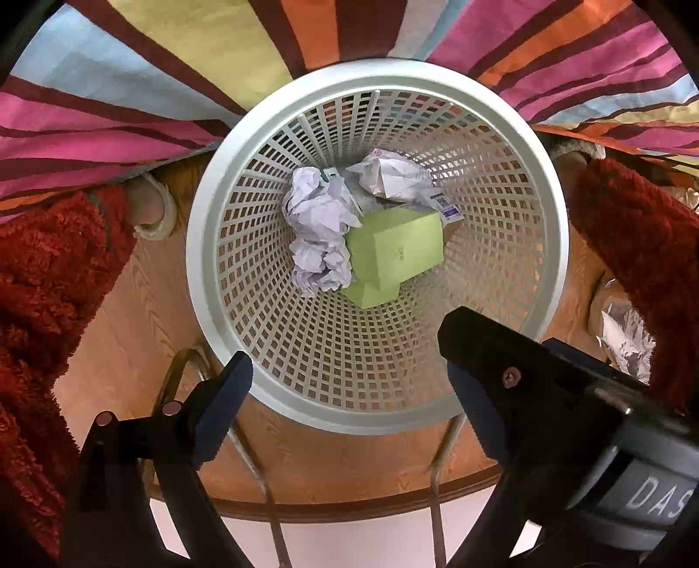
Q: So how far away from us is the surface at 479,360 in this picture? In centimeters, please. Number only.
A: 6.3
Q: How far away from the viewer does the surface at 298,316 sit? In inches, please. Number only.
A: 9.9
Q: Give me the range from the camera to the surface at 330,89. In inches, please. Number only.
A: 4.2
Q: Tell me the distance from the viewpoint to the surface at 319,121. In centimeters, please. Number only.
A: 14.0
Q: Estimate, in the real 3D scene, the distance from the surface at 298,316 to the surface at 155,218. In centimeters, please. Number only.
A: 25.2
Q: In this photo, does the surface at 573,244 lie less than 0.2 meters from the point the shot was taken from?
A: No
